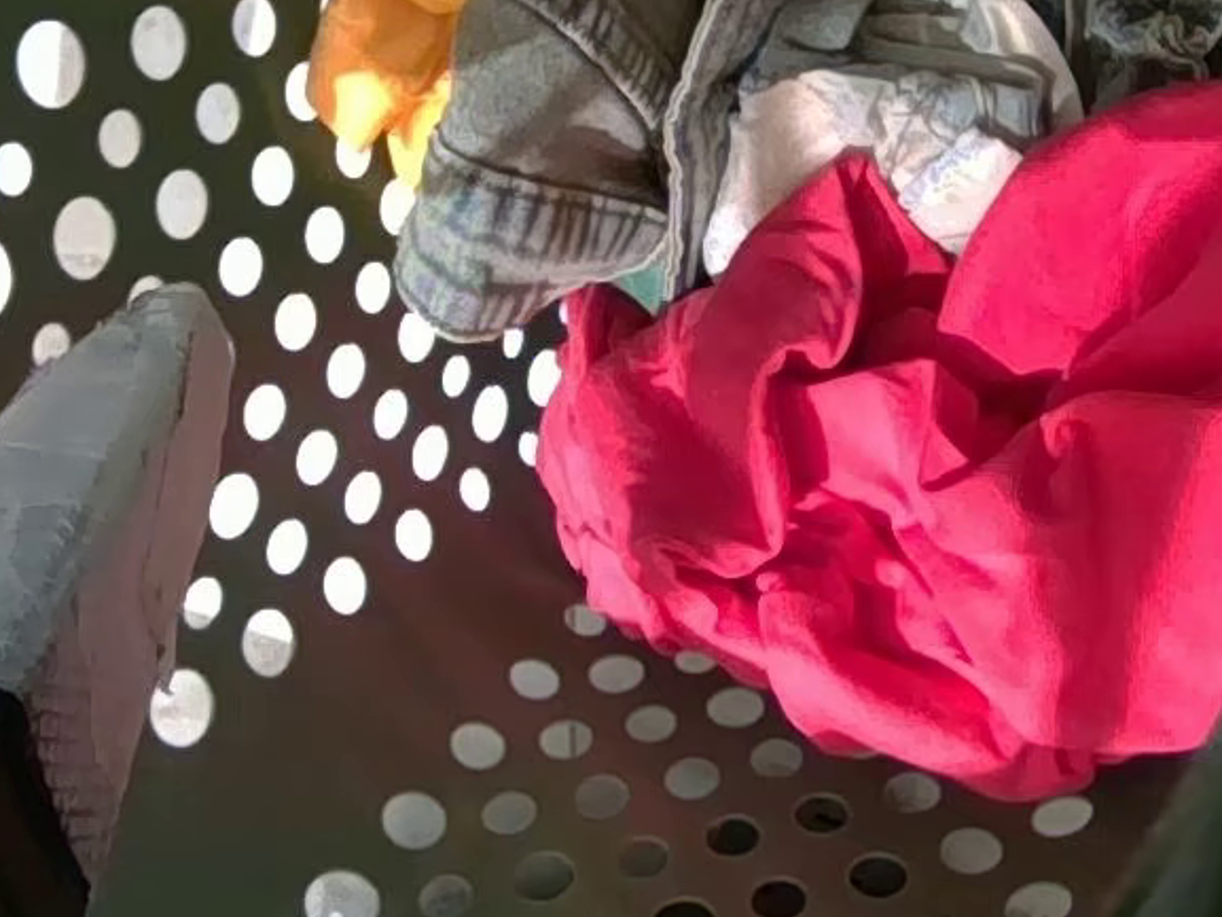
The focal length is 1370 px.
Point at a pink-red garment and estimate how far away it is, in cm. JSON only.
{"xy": [903, 475], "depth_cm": 31.6}
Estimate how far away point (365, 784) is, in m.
0.335
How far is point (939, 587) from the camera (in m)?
0.312
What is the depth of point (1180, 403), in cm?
28.8
